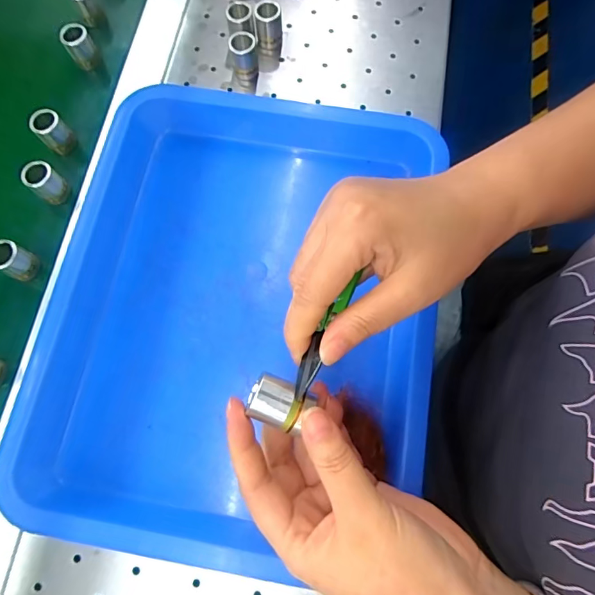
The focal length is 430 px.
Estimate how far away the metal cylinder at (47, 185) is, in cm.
35.1
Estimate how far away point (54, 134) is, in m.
0.36
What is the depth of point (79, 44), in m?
0.38
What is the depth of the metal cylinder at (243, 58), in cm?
37.5
